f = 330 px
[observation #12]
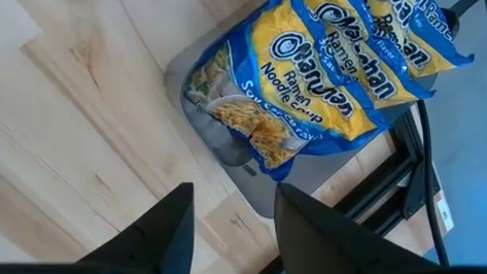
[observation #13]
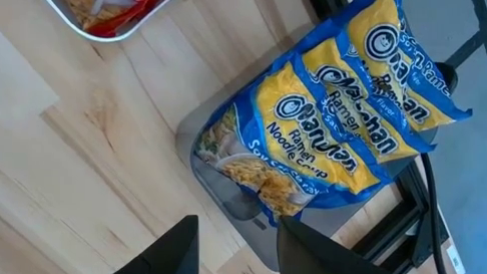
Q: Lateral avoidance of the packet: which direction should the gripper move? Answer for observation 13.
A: Left.
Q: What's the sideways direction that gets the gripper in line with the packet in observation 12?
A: Right.
